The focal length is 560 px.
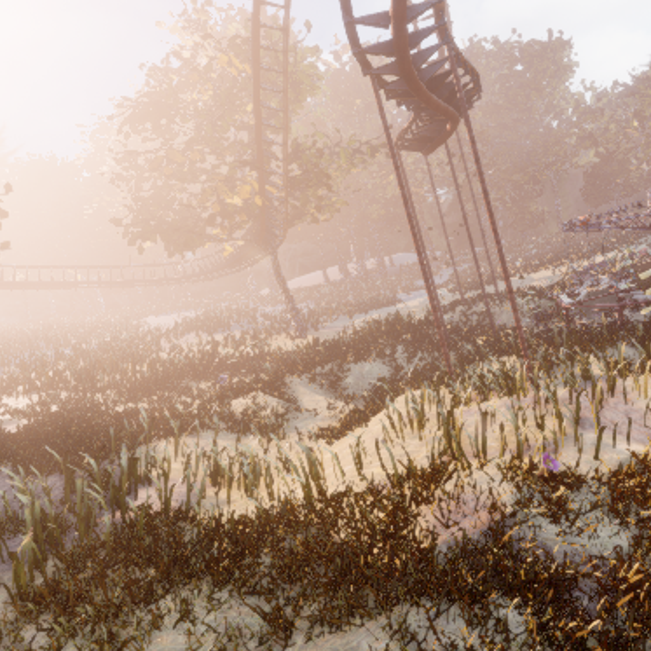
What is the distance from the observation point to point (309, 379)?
22.3 meters

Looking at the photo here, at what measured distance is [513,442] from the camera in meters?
11.5

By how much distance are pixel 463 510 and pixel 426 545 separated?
30.3 inches

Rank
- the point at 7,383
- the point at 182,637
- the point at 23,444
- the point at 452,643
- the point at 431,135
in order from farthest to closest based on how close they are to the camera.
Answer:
the point at 7,383 > the point at 431,135 > the point at 23,444 > the point at 182,637 > the point at 452,643

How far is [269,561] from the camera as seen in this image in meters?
9.14

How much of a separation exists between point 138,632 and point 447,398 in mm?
11751

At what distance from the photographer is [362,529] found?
853 cm

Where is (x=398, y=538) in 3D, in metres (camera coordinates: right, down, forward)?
(1.14, 3.23, 8.40)

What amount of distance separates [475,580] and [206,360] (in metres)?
24.6

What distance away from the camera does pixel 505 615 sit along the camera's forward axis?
20.3 feet

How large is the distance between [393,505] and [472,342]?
61.9 feet

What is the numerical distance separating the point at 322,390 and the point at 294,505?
12.0 meters

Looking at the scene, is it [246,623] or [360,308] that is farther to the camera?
[360,308]

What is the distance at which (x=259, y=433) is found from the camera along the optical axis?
1685 cm

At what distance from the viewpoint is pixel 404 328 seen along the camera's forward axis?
2805cm

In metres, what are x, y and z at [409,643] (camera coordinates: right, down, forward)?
(0.95, 3.52, 6.12)

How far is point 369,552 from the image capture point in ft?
26.9

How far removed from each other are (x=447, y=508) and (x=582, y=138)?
2940 inches

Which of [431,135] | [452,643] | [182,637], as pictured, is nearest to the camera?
[452,643]

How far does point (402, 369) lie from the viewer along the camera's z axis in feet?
76.9

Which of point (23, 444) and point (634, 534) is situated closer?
point (634, 534)

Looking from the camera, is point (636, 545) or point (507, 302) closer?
point (636, 545)

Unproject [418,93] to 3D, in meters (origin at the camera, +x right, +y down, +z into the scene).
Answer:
(2.45, -6.02, 14.45)
